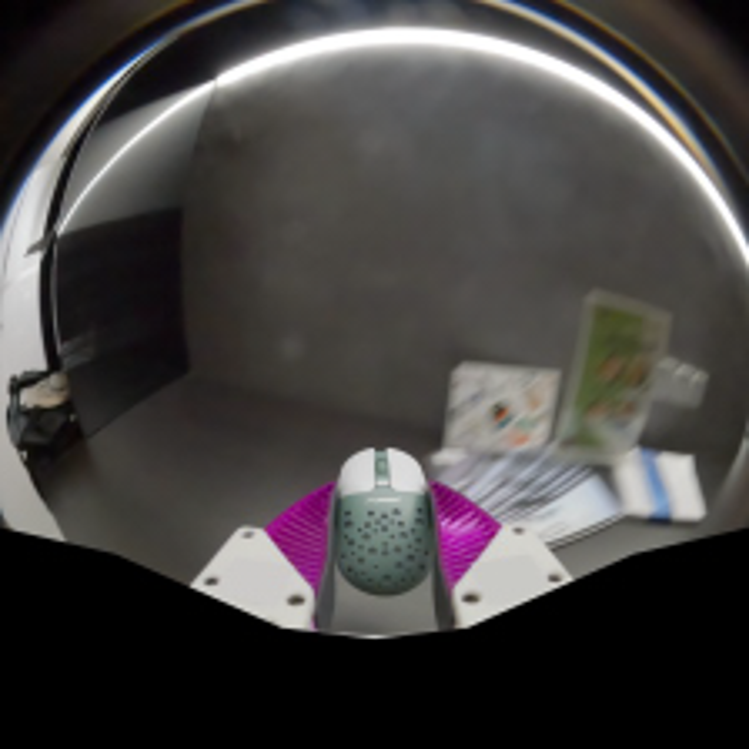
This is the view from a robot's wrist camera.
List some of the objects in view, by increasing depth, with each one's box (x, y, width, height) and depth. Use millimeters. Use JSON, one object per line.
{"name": "brochure", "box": [428, 448, 194, 100], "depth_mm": 357}
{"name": "white patterned card", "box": [445, 361, 113, 94], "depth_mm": 493}

